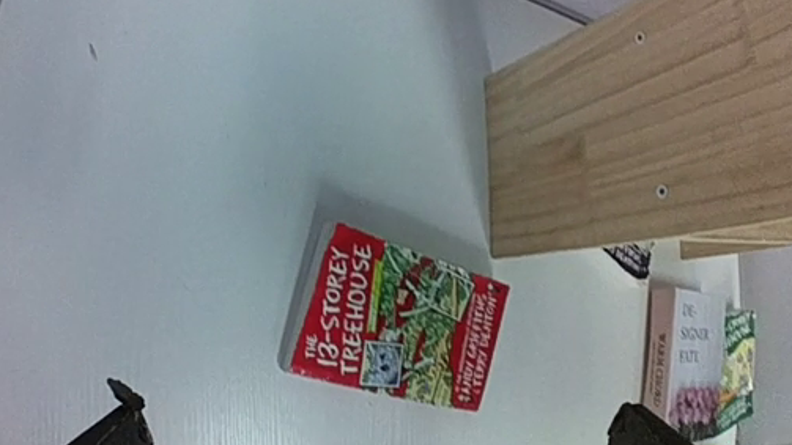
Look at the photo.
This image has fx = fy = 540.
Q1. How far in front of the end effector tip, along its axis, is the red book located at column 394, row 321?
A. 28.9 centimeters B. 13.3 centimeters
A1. A. 28.9 centimeters

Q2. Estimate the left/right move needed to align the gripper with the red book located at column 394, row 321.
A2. 0.7 centimeters right.

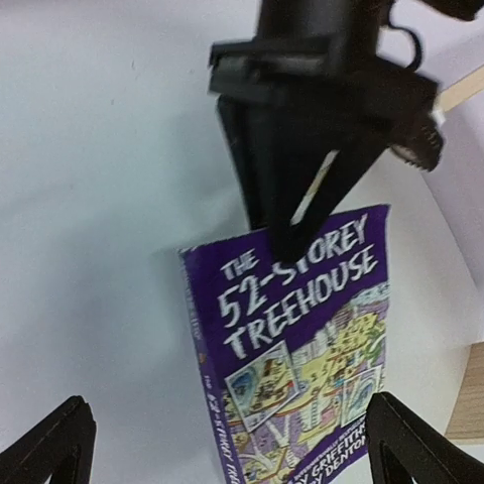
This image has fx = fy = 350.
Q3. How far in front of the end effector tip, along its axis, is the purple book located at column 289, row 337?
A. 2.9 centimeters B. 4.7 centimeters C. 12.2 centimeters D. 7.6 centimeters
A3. D. 7.6 centimeters

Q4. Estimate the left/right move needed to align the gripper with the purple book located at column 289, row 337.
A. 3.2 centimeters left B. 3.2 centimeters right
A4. B. 3.2 centimeters right

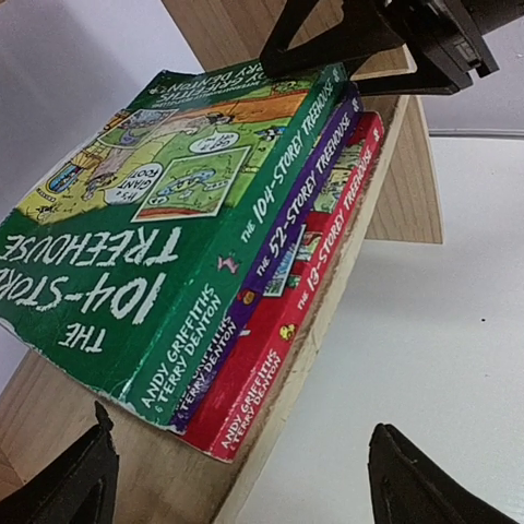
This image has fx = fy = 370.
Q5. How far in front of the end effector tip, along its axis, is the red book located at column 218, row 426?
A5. 1.8 centimeters.

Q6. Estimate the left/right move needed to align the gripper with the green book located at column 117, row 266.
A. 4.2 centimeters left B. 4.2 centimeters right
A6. A. 4.2 centimeters left

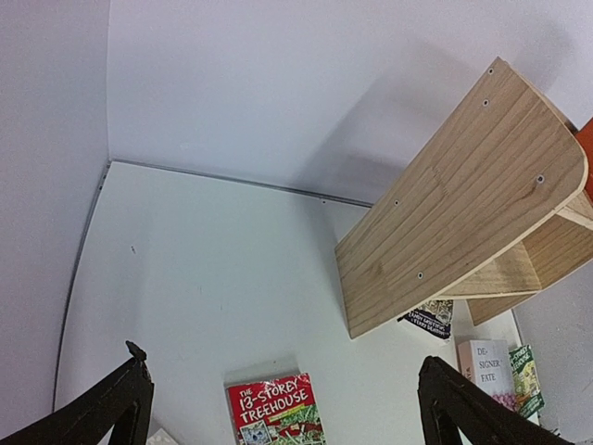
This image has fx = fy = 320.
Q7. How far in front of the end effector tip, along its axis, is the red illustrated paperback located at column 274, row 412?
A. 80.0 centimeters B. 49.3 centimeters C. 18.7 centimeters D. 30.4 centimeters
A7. C. 18.7 centimeters

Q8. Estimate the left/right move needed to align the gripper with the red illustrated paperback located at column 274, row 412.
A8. 2.0 centimeters left.

